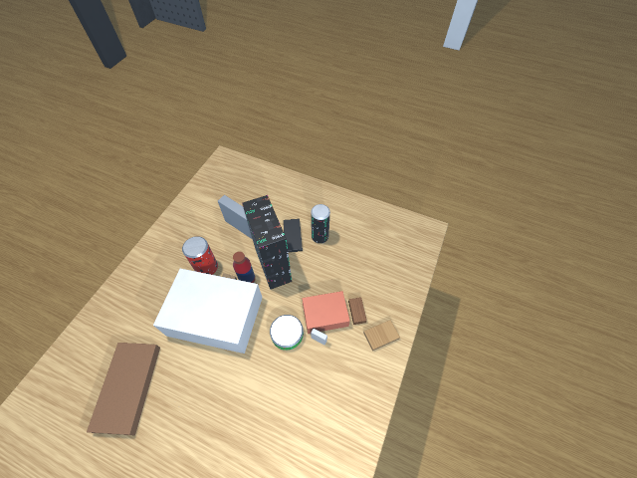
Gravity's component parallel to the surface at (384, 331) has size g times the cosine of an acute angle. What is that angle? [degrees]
Roughly 90 deg
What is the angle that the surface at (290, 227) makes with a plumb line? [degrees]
Roughly 90 deg
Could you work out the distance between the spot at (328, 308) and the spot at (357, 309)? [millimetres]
Roughly 82 mm
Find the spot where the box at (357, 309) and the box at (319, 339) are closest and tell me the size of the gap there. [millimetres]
Roughly 83 mm
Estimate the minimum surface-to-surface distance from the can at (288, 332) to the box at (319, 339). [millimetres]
Roughly 21 mm
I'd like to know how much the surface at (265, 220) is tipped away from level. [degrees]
Roughly 0 deg
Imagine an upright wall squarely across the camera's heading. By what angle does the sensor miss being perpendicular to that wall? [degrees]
Roughly 32 deg
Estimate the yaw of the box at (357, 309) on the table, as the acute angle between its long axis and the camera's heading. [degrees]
Roughly 10 deg
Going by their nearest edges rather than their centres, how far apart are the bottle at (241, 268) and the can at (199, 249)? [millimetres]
Roughly 70 mm
